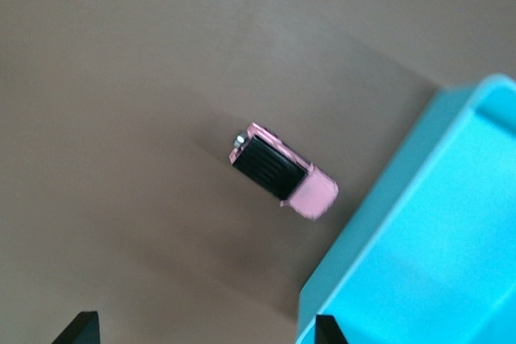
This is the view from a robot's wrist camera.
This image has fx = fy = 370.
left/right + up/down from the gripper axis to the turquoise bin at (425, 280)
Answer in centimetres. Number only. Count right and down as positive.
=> [25.3, 8.8]
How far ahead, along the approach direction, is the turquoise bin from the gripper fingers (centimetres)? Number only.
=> 28.3
